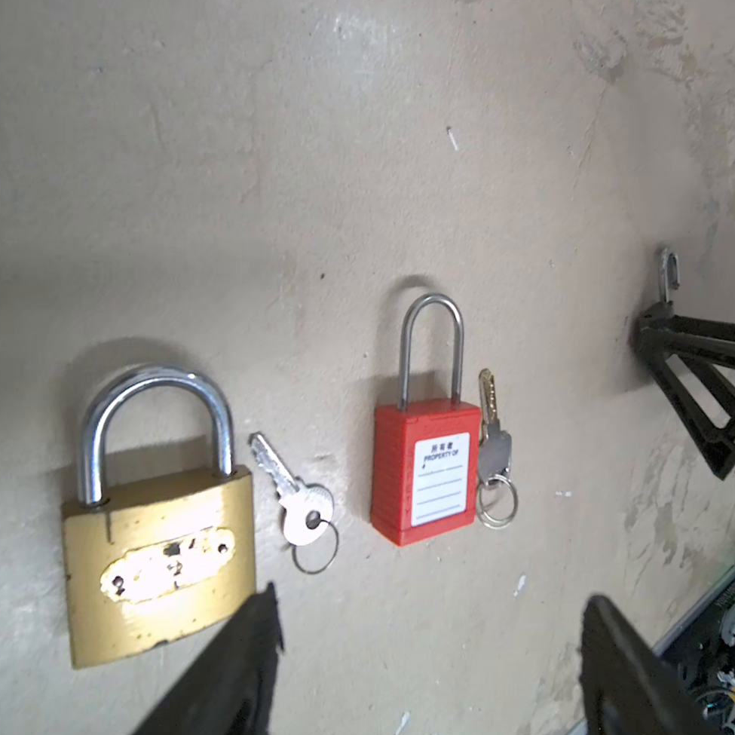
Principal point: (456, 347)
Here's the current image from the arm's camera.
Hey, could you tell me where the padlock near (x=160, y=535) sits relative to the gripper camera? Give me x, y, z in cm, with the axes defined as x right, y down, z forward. [-7.2, 5.0, 13.6]
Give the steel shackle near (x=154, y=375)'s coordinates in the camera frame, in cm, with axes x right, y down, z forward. [-7.4, 1.0, 13.7]
